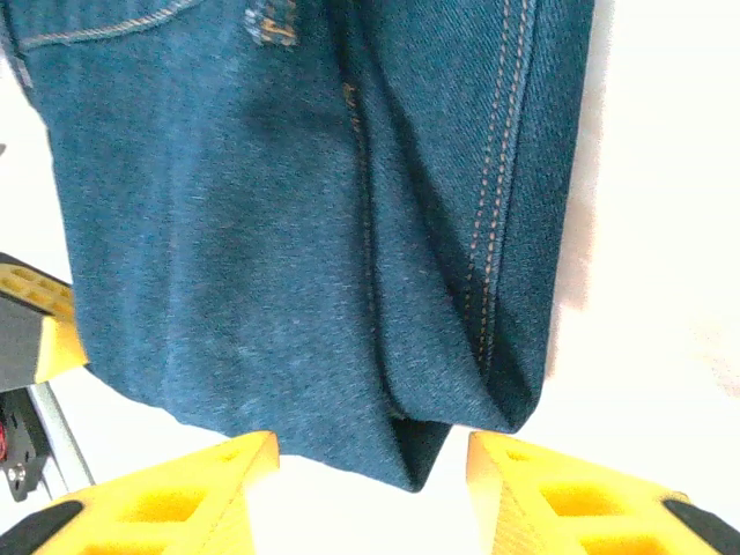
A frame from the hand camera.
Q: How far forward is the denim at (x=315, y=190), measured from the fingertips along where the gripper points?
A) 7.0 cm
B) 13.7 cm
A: A) 7.0 cm
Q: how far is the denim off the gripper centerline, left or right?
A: 1.7 cm to the left
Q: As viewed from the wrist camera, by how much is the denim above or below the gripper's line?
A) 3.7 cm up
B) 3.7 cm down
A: A) 3.7 cm up
